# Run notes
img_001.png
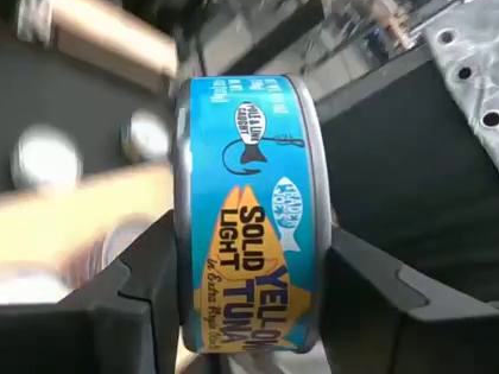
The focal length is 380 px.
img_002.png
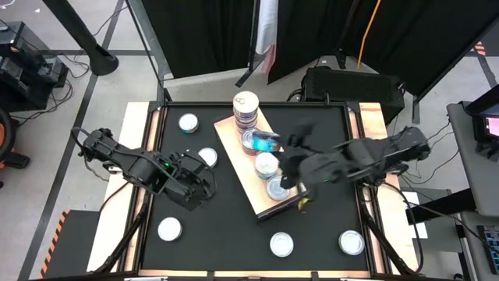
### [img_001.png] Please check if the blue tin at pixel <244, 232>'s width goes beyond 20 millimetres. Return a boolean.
true

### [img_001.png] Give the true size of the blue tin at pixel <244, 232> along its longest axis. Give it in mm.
68

